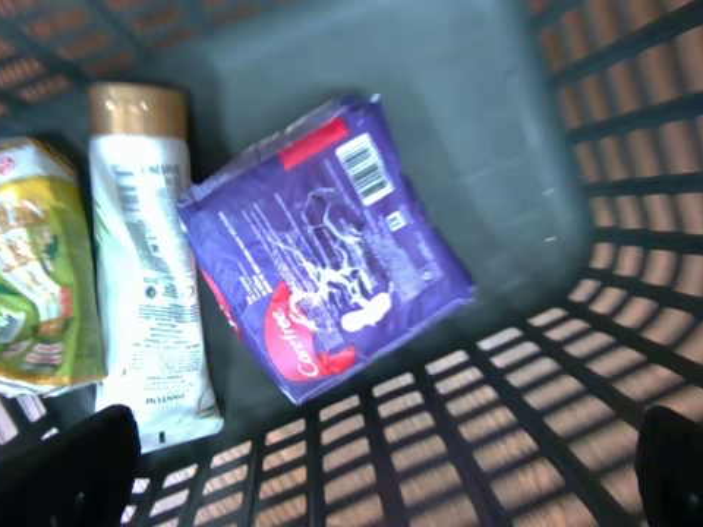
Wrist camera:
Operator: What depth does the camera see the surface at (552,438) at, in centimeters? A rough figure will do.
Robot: 20
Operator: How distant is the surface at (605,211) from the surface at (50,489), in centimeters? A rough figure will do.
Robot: 29
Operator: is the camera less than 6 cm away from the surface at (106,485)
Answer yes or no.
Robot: No.
